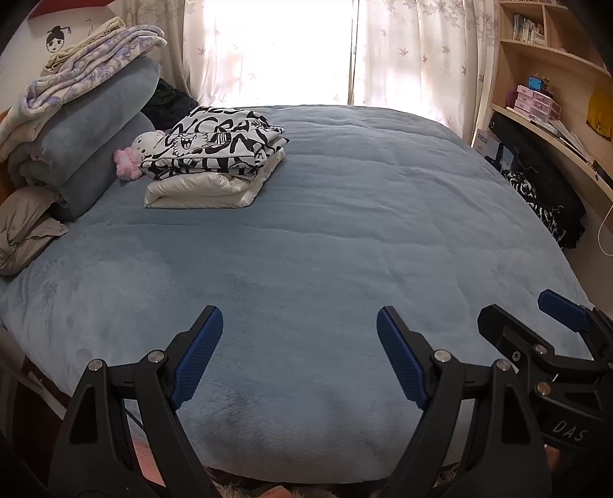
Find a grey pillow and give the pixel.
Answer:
[27, 226]

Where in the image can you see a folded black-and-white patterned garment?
[215, 148]

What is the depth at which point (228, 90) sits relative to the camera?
134.4cm

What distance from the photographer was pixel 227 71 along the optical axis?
1243 millimetres

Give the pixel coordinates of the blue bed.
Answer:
(345, 230)

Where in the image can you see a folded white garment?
(203,190)

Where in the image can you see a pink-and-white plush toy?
(134, 153)

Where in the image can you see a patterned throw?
[86, 74]
